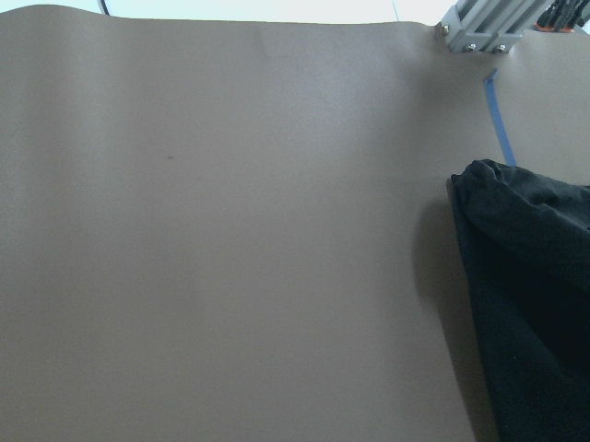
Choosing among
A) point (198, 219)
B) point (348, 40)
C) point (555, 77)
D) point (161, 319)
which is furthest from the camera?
point (555, 77)

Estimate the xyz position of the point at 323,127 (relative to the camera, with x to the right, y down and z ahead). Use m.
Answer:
(0.022, -0.075, 0.337)

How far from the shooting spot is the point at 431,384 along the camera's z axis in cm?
29.5

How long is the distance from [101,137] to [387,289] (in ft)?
0.745

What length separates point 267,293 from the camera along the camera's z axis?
0.290 metres

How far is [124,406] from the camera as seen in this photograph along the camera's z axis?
9.96 inches

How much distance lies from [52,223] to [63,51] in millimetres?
129

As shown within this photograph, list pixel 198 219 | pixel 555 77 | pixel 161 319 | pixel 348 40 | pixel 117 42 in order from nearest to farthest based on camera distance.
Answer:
pixel 161 319 < pixel 198 219 < pixel 117 42 < pixel 348 40 < pixel 555 77

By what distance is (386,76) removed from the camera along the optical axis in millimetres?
364

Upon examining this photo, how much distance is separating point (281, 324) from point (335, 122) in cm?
16.2

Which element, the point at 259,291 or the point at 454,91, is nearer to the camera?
the point at 259,291

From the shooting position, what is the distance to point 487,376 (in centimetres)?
29.7

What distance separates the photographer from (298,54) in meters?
0.351

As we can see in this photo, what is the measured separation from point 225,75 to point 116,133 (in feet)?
0.306

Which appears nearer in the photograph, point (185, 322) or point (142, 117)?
point (185, 322)

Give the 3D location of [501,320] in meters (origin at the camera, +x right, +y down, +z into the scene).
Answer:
(0.145, 0.069, 0.301)

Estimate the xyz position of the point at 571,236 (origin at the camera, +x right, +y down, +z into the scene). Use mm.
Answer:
(170, 8, 263)

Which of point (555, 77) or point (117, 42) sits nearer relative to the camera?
point (117, 42)

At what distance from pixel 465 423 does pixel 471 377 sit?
0.102 feet

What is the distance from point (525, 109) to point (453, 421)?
27.7 centimetres

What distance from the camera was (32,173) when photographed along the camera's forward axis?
0.916 feet

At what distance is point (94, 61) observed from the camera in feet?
1.020

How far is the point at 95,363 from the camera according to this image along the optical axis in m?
0.256
